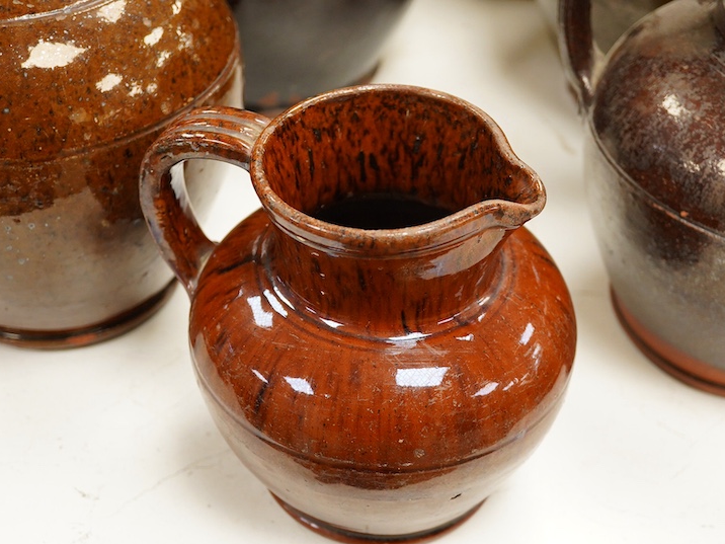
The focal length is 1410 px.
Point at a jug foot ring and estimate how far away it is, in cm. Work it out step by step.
Position in the image: (373, 538)
Edges: (282, 508), (476, 512)
Size in pixels = sqrt((476 - 282)**2 + (512 - 508)**2) = 194 px
Actual size ~ 8.7 cm
Depth = focal length * actual size / size in pixels = 1410 * 8.7 / 194 = 63.2 cm
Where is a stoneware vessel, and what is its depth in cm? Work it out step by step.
Position in the image: (373, 308)
Edges: (300, 105), (450, 527)
Size in pixels = sqrt((450 - 300)**2 + (527 - 105)**2) = 448 px
Actual size ~ 17.8 cm
Depth = focal length * actual size / size in pixels = 1410 * 17.8 / 448 = 56.0 cm
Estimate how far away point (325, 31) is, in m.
0.82
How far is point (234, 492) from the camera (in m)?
0.66
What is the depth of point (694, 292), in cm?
66.0
